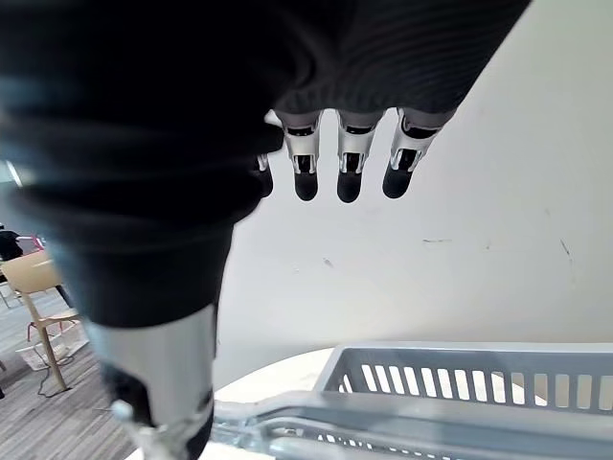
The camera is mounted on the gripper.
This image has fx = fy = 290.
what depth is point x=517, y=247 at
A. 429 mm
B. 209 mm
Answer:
A.
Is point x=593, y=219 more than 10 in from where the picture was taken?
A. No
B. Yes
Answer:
B.
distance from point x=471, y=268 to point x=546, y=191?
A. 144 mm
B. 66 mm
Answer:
A.
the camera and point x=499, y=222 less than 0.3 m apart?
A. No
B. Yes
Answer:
A.
